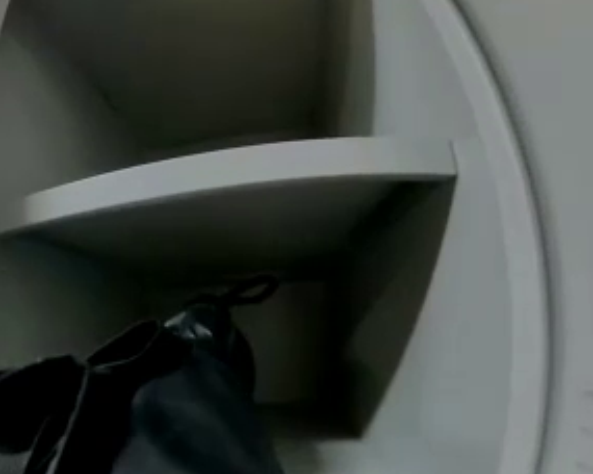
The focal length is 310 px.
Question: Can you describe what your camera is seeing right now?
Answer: I'm looking at a pale, built-in-looking unit with open compartments, divided by a board with a curved front edge. The upper compartment looks empty, and the inside of the lower one is in shadow. At the lower left there is a dark object with a small black loop sticking up from it.

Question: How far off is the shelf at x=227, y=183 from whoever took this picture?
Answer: Maybe 16.4 cm.

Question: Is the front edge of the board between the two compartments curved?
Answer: Yes, its front edge bows in a gentle curve.

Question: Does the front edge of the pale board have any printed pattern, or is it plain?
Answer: Plain, with no visible pattern

